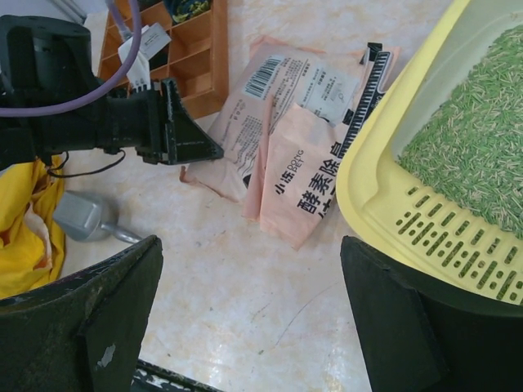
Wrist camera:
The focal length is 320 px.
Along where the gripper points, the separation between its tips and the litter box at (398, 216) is 0.081 meters.
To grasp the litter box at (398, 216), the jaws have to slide right.
